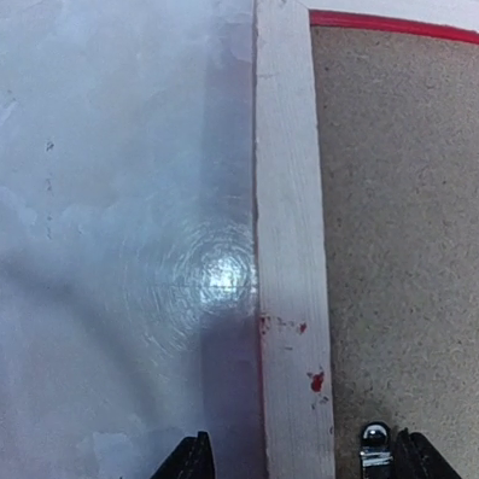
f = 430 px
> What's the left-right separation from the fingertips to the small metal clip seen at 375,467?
Right by 19 millimetres
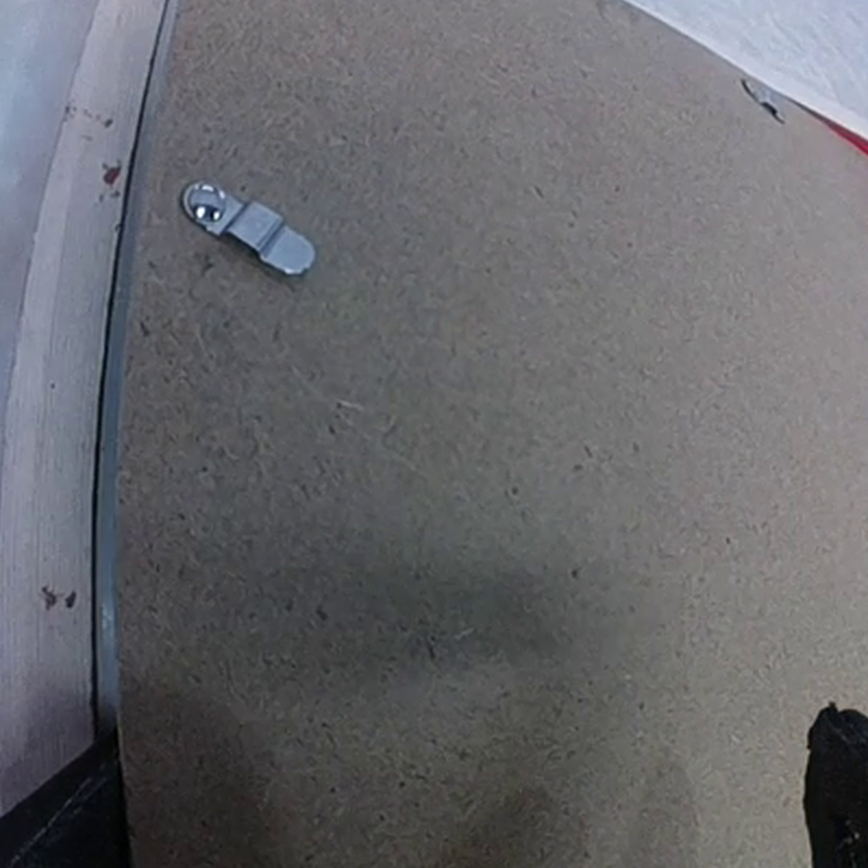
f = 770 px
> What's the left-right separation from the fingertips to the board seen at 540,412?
Right by 12 millimetres
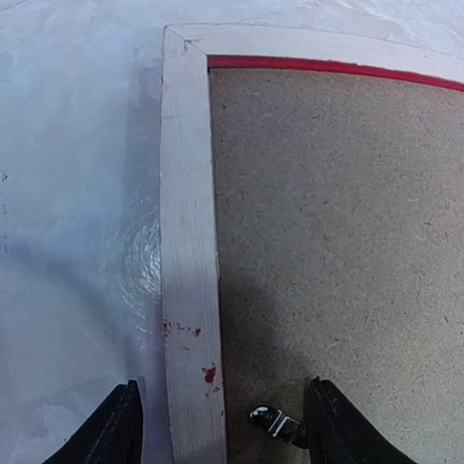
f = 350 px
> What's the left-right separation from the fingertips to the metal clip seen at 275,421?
Right by 17 millimetres
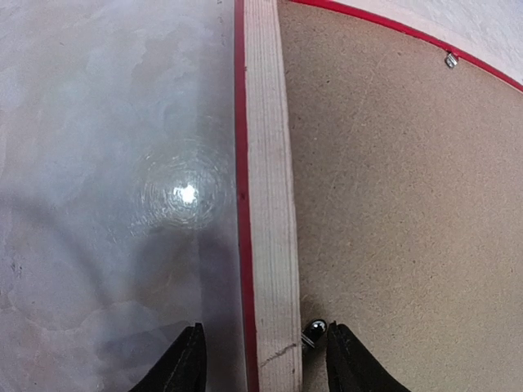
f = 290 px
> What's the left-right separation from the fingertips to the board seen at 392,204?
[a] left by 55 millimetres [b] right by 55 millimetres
[b]
